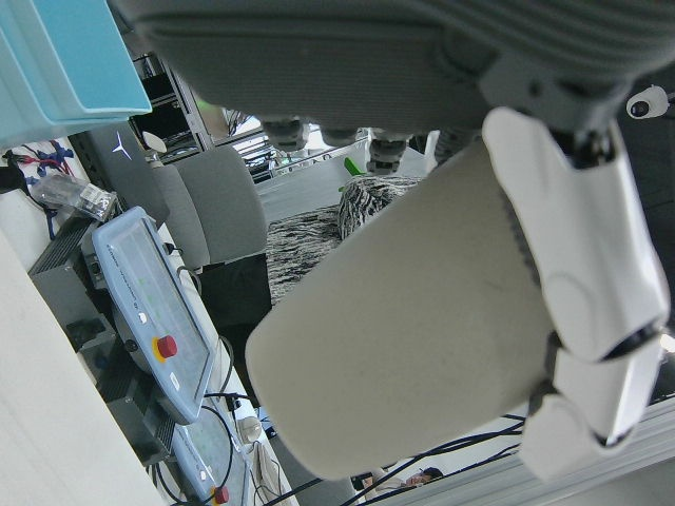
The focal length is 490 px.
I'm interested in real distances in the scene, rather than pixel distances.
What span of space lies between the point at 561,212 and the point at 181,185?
1900 mm

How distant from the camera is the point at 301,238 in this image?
146.1cm

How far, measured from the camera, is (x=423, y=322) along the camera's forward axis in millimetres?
110

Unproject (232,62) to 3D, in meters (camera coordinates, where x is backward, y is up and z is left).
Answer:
(-0.079, 0.030, 0.017)

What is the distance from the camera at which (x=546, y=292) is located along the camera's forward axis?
0.281 feet

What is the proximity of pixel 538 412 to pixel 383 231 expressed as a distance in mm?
53

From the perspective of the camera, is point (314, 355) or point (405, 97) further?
point (314, 355)

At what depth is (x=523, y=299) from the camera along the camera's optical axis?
10.4 cm

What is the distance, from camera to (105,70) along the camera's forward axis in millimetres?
621

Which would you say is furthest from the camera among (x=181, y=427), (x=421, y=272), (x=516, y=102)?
(x=181, y=427)

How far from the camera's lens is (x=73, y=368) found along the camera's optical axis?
1.597 ft

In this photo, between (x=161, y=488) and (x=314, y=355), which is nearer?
(x=314, y=355)

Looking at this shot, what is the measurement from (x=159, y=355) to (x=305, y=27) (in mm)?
642

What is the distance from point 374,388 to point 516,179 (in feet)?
0.199

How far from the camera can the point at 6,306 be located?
0.425 metres

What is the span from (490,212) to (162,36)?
72mm

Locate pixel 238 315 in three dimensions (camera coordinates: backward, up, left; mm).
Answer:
(-1381, -184, 284)

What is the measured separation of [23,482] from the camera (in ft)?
1.243

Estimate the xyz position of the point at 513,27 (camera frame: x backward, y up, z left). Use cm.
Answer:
(-6.1, 2.8, -2.2)

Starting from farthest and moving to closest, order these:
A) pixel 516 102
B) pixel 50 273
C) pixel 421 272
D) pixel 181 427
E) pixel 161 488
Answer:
pixel 181 427 → pixel 161 488 → pixel 50 273 → pixel 421 272 → pixel 516 102

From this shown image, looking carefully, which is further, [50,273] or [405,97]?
[50,273]

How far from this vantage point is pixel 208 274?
140.8cm

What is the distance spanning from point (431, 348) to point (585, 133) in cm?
5.7
